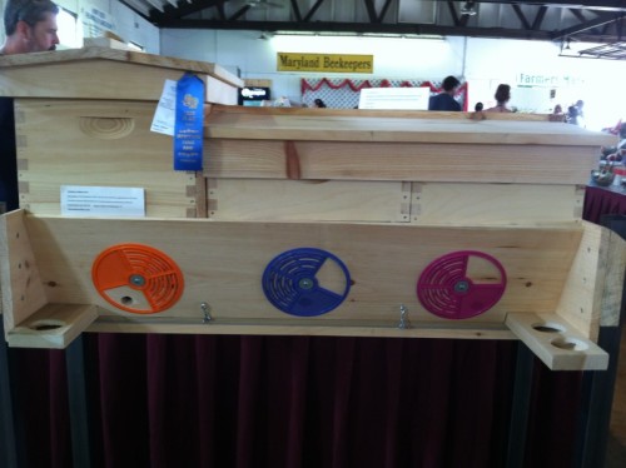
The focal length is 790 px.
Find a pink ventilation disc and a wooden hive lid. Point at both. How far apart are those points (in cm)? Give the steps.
Pink ventilation disc: pixel (461, 284), depth ≈ 120.3 cm
Wooden hive lid: pixel (393, 128), depth ≈ 117.2 cm
Offset across the image ≈ 25.6 cm
Depth offset = 120.3 - 117.2 = 3.1 cm
Straight-line distance = sqrt(offset across the image^2 + depth offset^2) = sqrt(25.6^2 + 3.1^2) = 25.8 cm
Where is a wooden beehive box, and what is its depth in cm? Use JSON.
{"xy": [396, 167], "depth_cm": 116.3}
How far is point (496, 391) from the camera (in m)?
1.448
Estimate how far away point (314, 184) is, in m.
1.175
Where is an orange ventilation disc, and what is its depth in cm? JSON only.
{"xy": [137, 278], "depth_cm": 120.0}
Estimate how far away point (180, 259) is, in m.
1.193
